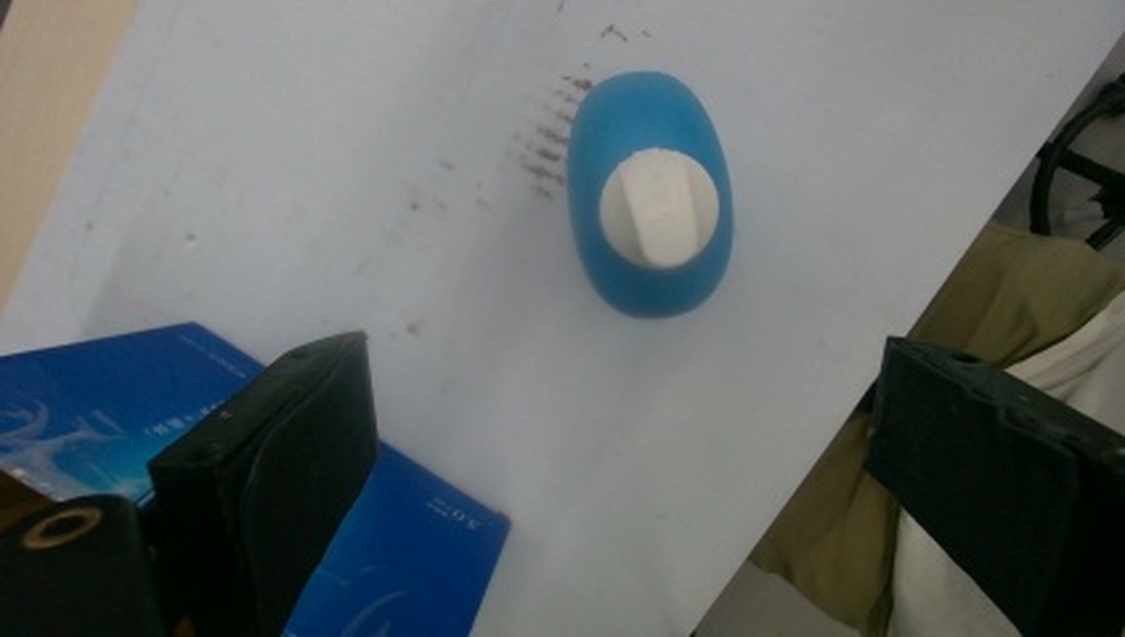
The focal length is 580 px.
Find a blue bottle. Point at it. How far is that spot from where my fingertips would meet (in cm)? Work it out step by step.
Where the fingertips would meet: at (612, 357), depth ≈ 11.4 cm
Blue bottle: at (646, 165), depth ≈ 15.7 cm
Ahead = object depth − fingertip depth = 15.7 − 11.4 = 4.3 cm
Right of the fingertips ≈ 1.3 cm
Down from the fingertips ≈ -4.9 cm
Straight-line distance = √(ahead² + right² + down²) = √(4.3² + 1.3² + (-4.9)²) = 6.6 cm
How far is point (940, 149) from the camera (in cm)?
32.8
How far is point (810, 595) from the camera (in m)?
0.493
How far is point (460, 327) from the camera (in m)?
0.362
